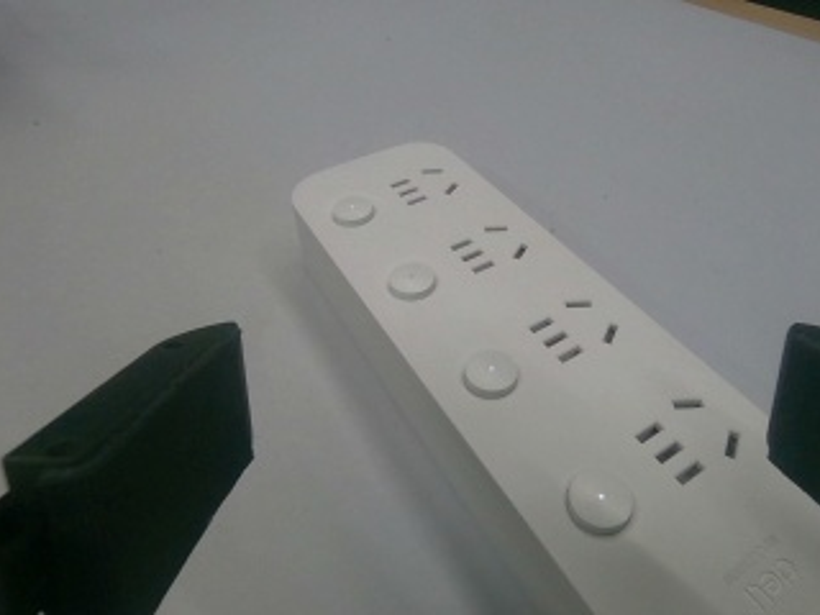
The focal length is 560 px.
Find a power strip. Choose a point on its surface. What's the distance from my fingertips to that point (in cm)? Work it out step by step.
Where the fingertips would meet: pixel (489, 339), depth: about 11.2 cm
Power strip: pixel (595, 442), depth: about 13.1 cm
Forward = object depth - fingertip depth = 13.1 - 11.2 = 1.9 cm
Right of the fingertips: about 2.7 cm
Down from the fingertips: about 2.5 cm
Distance = sqrt(forward^2 + right^2 + down^2) = sqrt(1.9^2 + 2.7^2 + 2.5^2) = 4.1 cm
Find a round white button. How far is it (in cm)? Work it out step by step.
Location: (598, 495)
Edges: (567, 503), (631, 503)
Size in pixels = 631 - 567 = 64 px
True size: about 1.4 cm
Depth = focal length * true size / size in pixels = 560 * 1.4 / 64 = 12.2 cm
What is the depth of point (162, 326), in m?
0.201
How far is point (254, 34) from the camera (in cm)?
39.0
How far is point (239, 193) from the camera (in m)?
0.258
